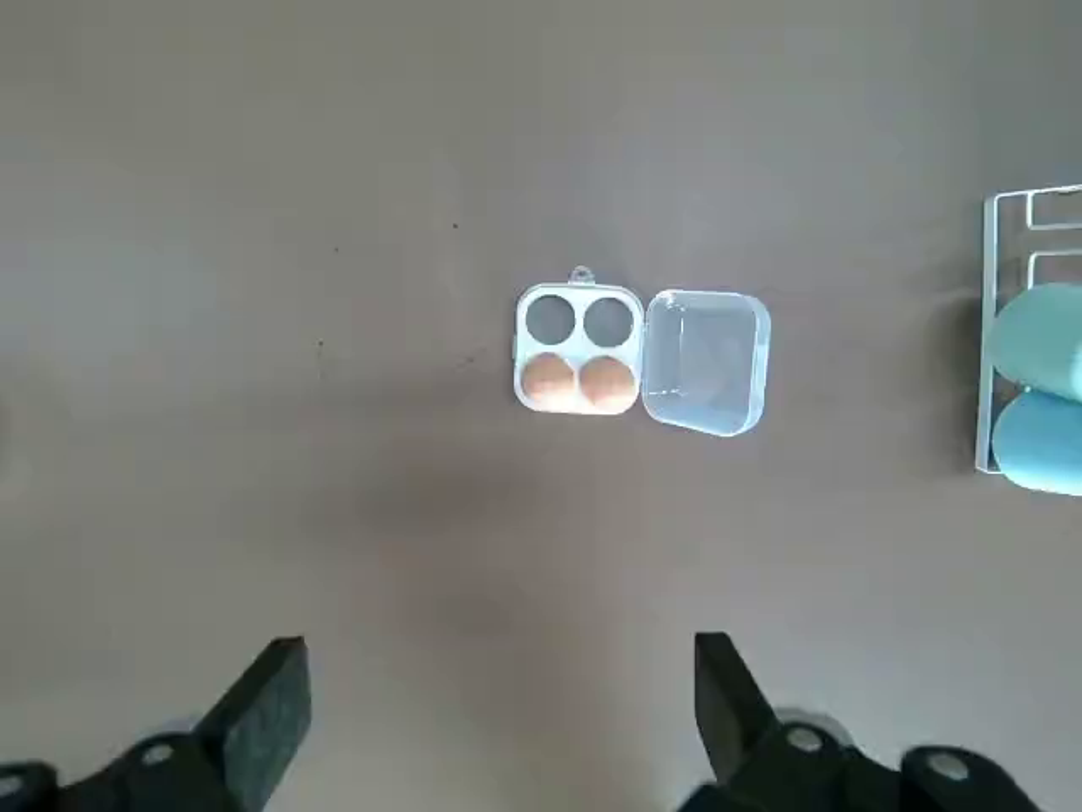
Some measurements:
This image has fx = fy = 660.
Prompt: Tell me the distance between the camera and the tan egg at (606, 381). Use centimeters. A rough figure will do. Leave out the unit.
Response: 52

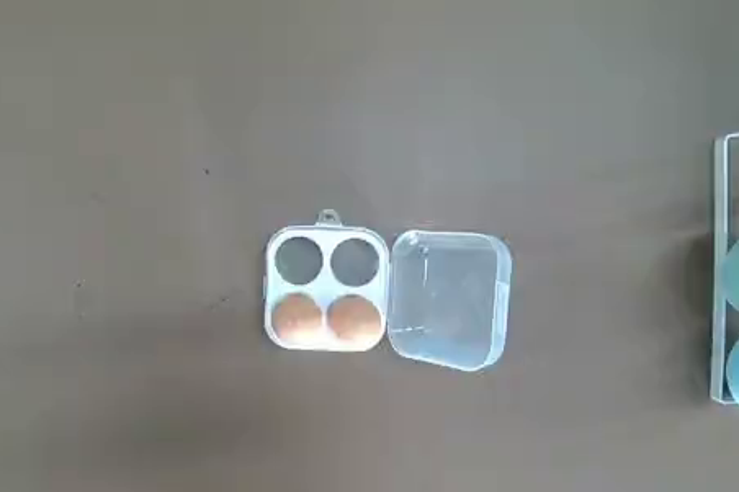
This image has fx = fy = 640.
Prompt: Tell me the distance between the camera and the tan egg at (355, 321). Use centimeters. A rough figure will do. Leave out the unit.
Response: 52

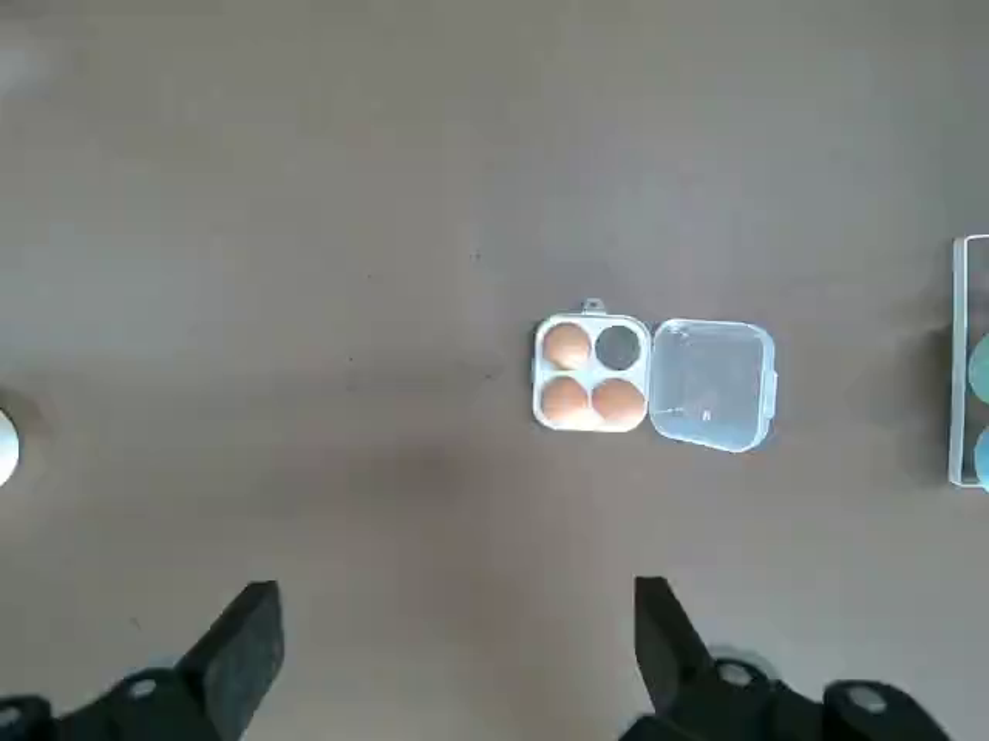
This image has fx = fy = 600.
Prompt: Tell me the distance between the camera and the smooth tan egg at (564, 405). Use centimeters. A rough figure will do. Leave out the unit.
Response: 53

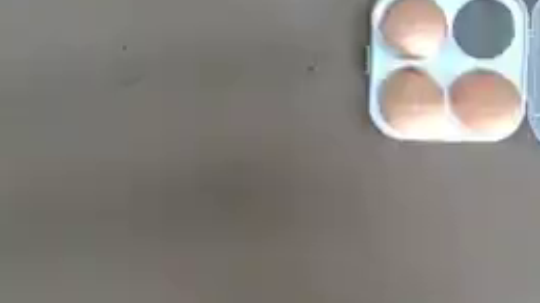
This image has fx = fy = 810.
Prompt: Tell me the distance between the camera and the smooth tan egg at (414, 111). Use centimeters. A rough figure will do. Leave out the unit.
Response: 52

